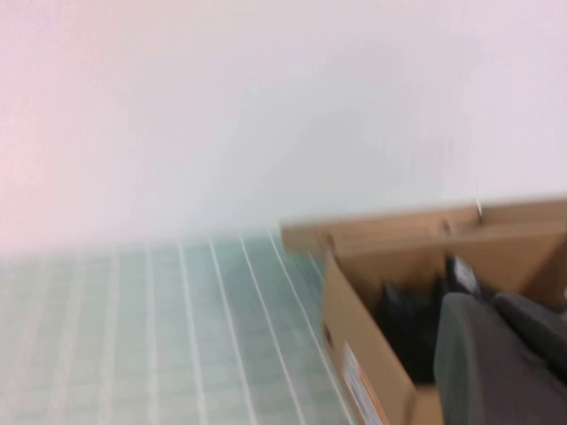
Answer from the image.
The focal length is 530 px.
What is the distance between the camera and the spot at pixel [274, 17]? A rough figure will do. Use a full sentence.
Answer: Looking through the camera, the spot at pixel [274, 17] is about 25 inches away.
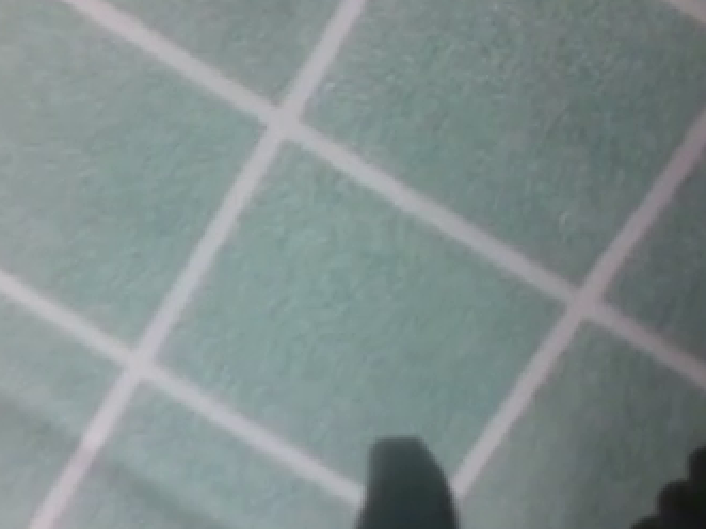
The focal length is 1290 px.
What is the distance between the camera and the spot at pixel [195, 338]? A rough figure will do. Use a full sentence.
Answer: Looking through the camera, the spot at pixel [195, 338] is about 7 inches away.
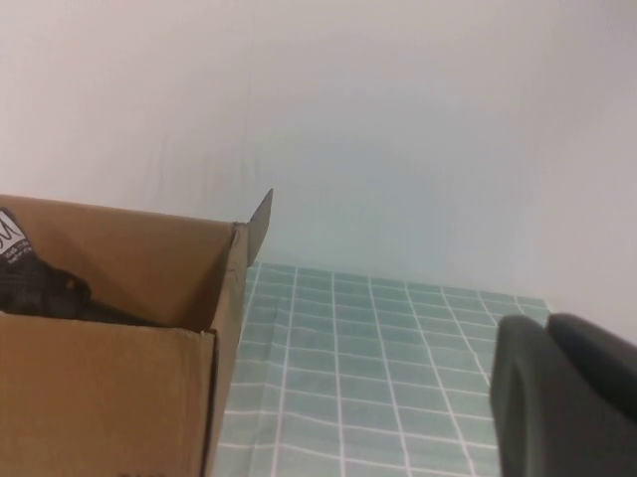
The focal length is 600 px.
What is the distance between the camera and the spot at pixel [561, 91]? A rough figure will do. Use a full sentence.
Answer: Looking through the camera, the spot at pixel [561, 91] is about 27 inches away.
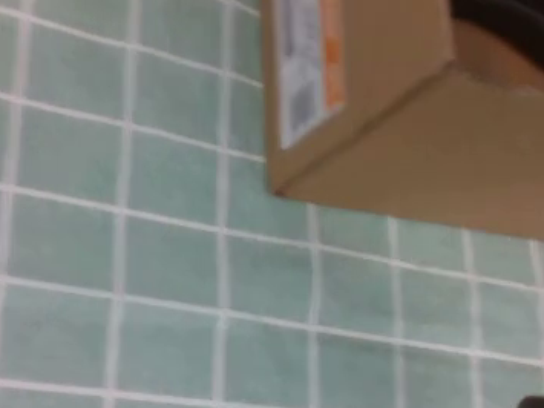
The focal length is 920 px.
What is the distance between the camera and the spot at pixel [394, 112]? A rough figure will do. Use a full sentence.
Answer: Looking through the camera, the spot at pixel [394, 112] is about 13 inches away.
